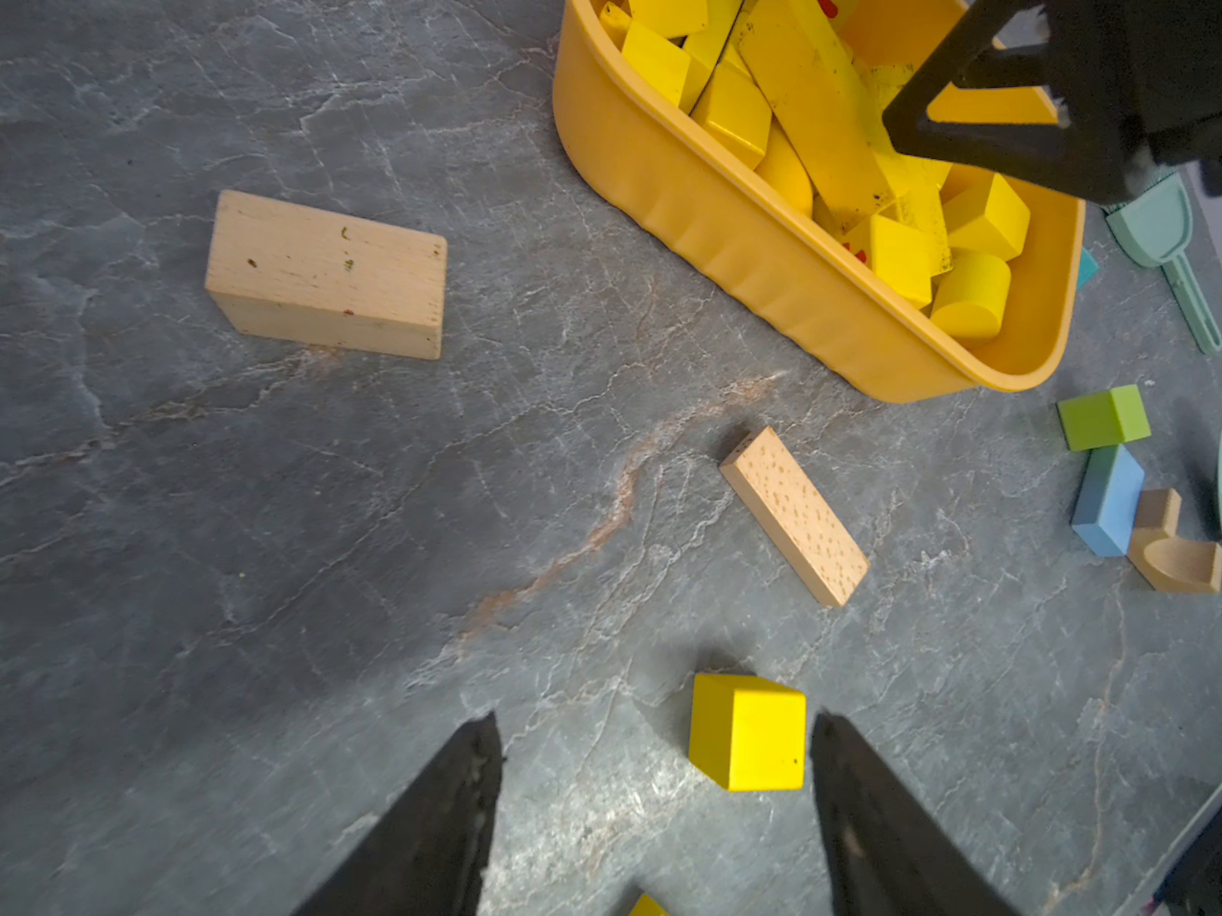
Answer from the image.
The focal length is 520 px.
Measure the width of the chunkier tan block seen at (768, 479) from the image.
1.1 inches
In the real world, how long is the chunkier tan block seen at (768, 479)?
3.0 inches
